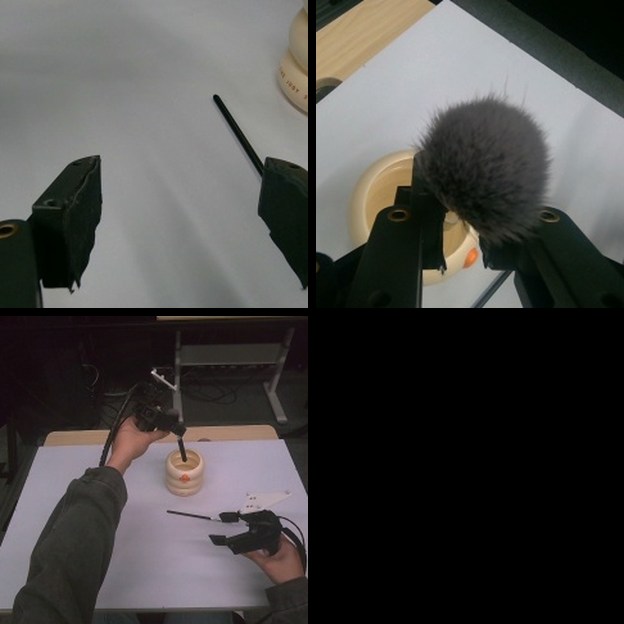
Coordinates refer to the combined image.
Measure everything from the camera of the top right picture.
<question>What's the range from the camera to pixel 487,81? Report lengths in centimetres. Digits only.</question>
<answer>40.1</answer>
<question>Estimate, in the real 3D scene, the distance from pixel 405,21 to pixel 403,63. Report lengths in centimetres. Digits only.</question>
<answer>10.7</answer>
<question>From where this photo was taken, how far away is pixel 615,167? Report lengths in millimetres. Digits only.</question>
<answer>409</answer>
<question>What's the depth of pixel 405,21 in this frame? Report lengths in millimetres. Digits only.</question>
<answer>430</answer>
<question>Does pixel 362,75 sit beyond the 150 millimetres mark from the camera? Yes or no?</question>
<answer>yes</answer>
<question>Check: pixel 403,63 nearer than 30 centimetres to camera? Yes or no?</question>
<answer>no</answer>
